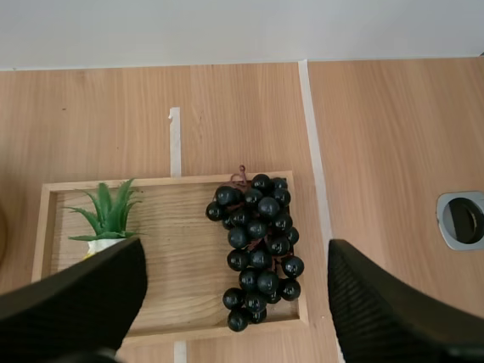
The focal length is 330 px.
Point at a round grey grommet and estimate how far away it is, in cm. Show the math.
Location: (469, 216)
Edges: (467, 192), (471, 249)
Size in the image = sqrt((471 - 467)^2 + (249 - 192)^2) = 57 px
True size: about 7.0 cm
Depth = focal length * true size / size in the image = 330 * 7.0 / 57 = 40.5 cm
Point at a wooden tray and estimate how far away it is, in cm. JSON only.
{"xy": [185, 246], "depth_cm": 35.1}
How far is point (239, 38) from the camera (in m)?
0.382
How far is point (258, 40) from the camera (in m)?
0.389
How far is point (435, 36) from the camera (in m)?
0.412
